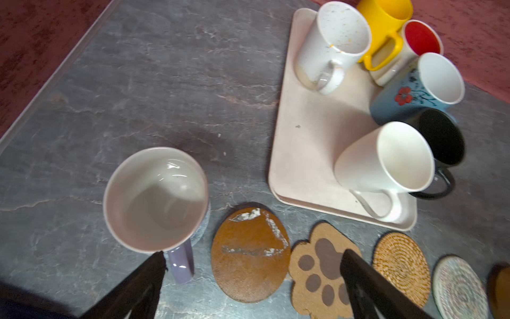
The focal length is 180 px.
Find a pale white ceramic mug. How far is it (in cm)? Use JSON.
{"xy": [335, 24], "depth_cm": 29.8}
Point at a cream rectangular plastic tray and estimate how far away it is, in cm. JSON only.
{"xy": [321, 123], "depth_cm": 32.7}
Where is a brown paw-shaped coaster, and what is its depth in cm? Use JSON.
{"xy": [319, 291], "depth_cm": 25.3}
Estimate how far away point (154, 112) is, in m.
0.273
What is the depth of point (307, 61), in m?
0.289
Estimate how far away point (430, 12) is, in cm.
38.5
